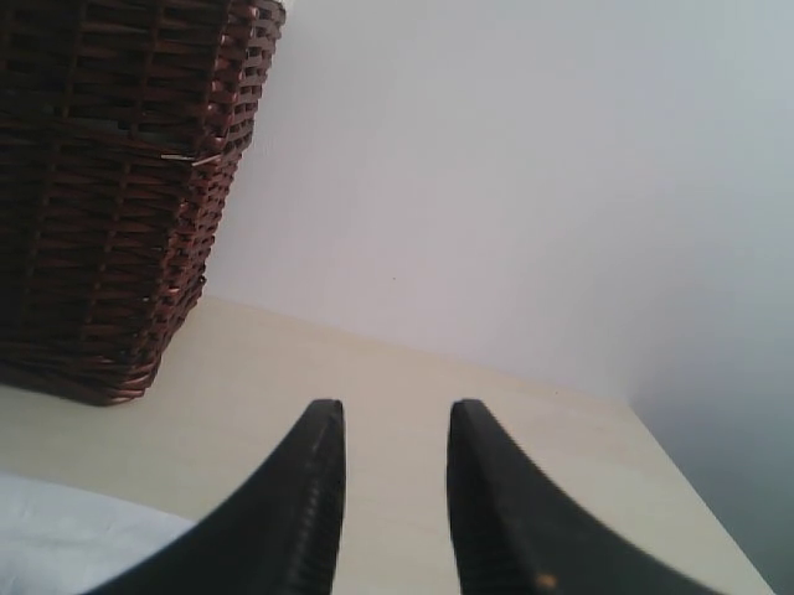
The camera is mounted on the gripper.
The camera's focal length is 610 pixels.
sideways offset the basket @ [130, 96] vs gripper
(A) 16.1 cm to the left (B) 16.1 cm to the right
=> A
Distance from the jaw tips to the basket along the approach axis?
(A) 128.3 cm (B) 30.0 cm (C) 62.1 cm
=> B
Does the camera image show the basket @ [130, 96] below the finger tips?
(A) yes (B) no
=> B
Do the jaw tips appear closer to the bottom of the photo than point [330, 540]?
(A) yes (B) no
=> B
